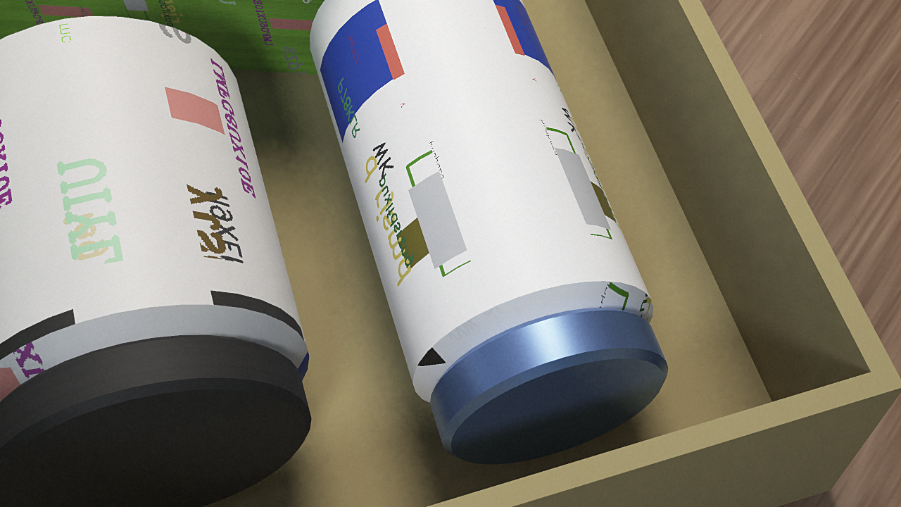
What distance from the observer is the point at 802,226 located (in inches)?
11.98

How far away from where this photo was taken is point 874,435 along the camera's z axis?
0.355m

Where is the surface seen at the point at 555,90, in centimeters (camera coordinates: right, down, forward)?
(3.1, -4.8, 35.2)

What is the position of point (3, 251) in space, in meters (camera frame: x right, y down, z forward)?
(-0.109, 0.000, 0.295)

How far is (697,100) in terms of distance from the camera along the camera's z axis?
34.9 centimetres

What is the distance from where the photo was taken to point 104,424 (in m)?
0.282

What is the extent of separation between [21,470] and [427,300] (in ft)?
0.354

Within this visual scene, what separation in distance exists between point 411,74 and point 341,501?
12.4 cm

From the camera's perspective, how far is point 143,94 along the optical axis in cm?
31.9

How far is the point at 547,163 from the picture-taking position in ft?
1.065

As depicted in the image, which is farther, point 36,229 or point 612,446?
point 612,446

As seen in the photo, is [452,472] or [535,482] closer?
[535,482]

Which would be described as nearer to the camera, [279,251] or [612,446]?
[279,251]

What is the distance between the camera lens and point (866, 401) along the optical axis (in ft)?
0.927

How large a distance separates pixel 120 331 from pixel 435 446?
4.34 inches

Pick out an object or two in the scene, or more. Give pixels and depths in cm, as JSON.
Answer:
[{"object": "jar", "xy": [137, 276], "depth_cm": 28.7}]

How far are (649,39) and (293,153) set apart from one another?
12.4cm

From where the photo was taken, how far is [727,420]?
0.280 metres
